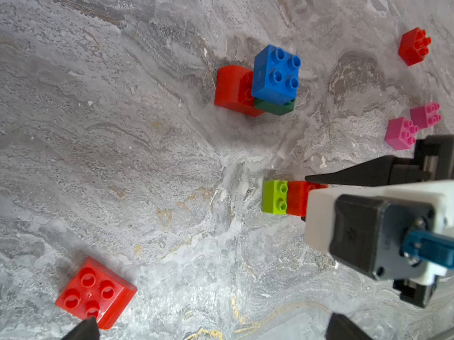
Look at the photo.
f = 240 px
1. Moving the center of a region of interest from the loose red brick seen at x=94, y=292 over to the small red brick seen at x=414, y=45, is the horizontal move to the left or right? Return JSON.
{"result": "right"}
2. If the small red brick seen at x=414, y=45 were pushed straight toward the loose red brick seen at x=94, y=292, which way would it move from the camera's view, left or right? Return JSON.
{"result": "left"}
3. Which of the loose red brick seen at x=94, y=292 or the small red brick seen at x=414, y=45 could a straight wire from the camera reach using the shorter length? Return JSON.
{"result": "the loose red brick"}
4. Suppose we store range-from-camera for the loose red brick seen at x=94, y=292 and the small red brick seen at x=414, y=45. Which gets the minimum of the two ranges, the loose red brick seen at x=94, y=292 or the small red brick seen at x=414, y=45? Return JSON.
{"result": "the loose red brick"}
